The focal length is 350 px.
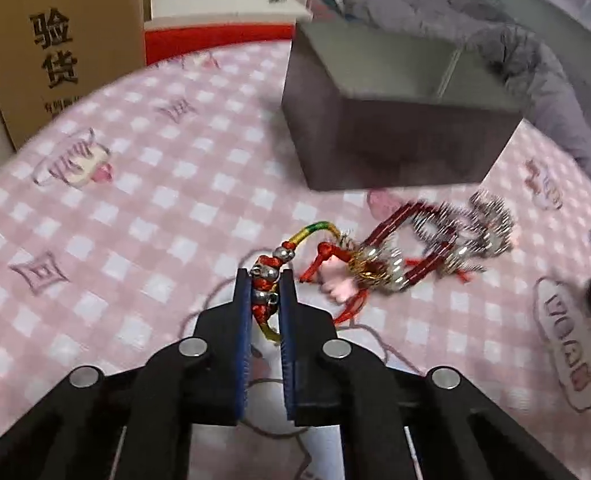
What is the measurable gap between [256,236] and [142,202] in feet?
0.209

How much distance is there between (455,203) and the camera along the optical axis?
219 millimetres

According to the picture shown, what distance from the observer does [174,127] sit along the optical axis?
211mm

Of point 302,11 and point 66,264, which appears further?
point 302,11

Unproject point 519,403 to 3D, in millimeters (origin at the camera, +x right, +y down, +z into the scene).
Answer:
(118, 90, 144)

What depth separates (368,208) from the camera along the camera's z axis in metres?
0.202

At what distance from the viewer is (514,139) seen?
28.9cm

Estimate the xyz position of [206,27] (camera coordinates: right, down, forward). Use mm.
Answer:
(-300, -732, 1039)

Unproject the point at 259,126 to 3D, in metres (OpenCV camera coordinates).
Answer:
(-0.024, -0.076, 0.227)

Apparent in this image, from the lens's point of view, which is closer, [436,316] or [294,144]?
[436,316]

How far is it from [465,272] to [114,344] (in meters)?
0.183

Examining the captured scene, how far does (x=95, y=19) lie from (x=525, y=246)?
2.949ft

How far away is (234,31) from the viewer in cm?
108.9

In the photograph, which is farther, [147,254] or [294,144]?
[294,144]

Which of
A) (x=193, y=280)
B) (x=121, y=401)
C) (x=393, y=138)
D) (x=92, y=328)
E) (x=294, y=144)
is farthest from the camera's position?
(x=294, y=144)

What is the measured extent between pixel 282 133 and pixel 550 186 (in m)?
0.244

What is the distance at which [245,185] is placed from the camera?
7.67 inches

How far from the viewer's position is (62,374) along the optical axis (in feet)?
0.382

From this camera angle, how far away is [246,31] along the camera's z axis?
3.624 ft

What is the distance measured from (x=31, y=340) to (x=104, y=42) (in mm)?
831

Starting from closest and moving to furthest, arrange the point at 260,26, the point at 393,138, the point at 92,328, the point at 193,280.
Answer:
the point at 92,328
the point at 193,280
the point at 393,138
the point at 260,26

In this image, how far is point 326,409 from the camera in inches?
2.84

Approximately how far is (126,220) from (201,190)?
4.4 centimetres
